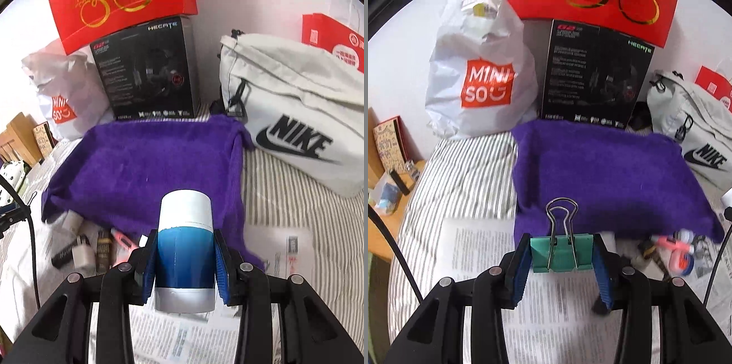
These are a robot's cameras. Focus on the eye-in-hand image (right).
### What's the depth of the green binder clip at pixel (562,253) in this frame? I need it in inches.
4.0 in

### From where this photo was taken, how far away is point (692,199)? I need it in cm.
25.0 cm

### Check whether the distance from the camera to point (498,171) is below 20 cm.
no

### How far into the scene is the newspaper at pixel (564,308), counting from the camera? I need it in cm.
14.7 cm

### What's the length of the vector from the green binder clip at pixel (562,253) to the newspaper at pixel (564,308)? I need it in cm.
10.0 cm

